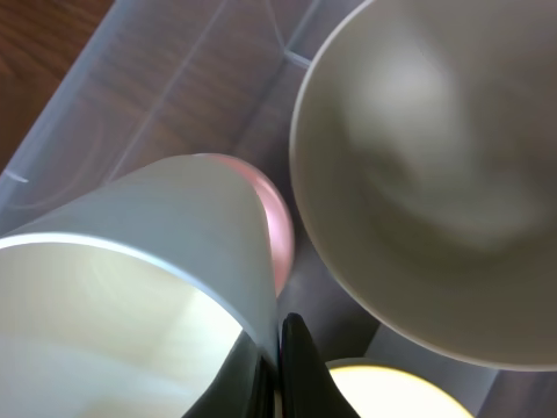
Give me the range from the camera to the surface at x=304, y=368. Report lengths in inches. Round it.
3 inches
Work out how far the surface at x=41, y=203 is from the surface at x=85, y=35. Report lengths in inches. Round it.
5 inches
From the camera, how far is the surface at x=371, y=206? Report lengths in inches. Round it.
8 inches
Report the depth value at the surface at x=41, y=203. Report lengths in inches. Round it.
11 inches
